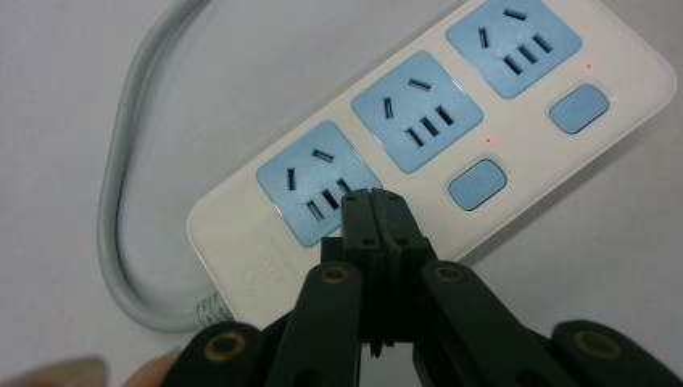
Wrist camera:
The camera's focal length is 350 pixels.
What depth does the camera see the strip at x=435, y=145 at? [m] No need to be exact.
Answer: 0.12m
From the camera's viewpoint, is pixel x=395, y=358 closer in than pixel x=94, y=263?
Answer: Yes
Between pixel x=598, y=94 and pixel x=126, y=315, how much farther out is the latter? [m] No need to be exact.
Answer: 0.04m
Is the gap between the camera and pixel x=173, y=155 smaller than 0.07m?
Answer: No
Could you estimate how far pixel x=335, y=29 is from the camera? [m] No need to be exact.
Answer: 0.17m
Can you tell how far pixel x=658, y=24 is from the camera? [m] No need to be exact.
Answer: 0.15m
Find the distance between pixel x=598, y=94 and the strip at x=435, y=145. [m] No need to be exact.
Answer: 0.06m
